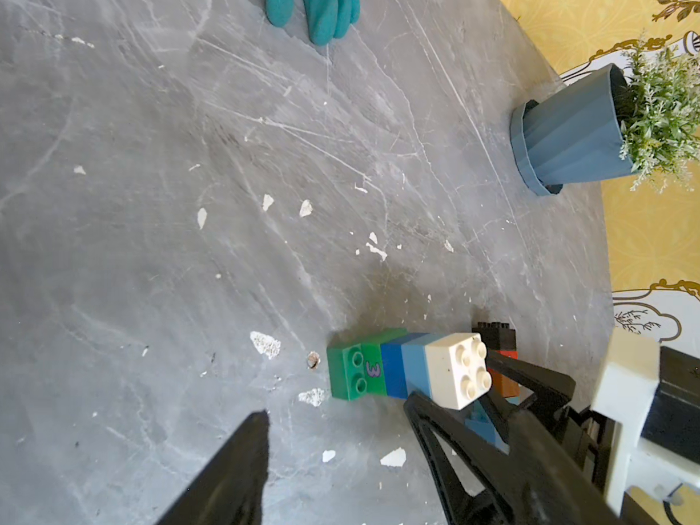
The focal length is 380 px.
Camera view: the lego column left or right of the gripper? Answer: Pretty sure it's right.
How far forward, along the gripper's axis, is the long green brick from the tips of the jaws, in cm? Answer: Roughly 12.2 cm.
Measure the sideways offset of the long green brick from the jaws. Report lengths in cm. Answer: Best guess: 2.0 cm left.
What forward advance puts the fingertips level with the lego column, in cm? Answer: About 10.5 cm, forward only.
